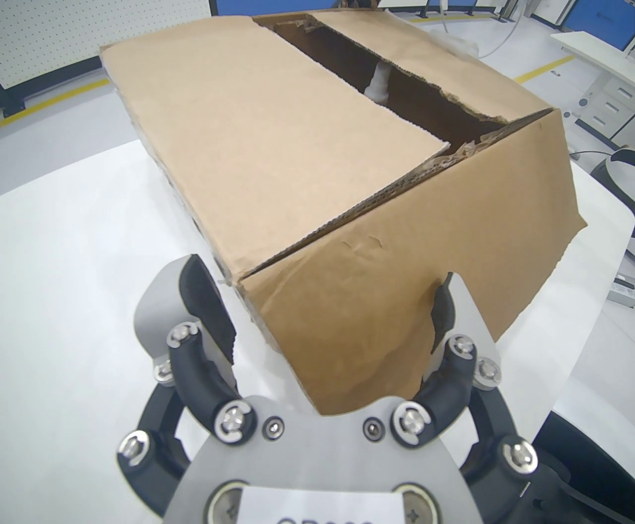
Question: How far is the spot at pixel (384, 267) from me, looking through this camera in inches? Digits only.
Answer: 4.4

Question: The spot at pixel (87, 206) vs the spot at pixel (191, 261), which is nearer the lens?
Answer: spot at pixel (191, 261)

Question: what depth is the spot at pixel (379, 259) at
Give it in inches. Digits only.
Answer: 4.4

